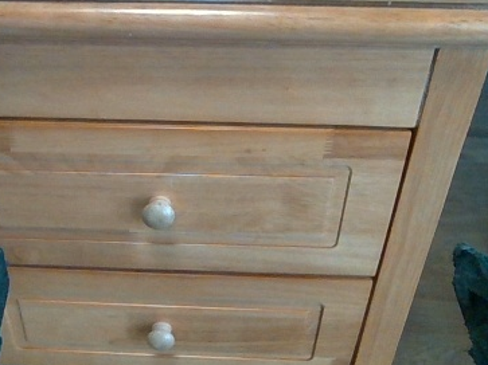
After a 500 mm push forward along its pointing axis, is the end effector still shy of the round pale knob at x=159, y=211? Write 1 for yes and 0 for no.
0

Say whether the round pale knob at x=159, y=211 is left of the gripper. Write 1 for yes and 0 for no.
1

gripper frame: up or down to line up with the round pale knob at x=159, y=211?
down

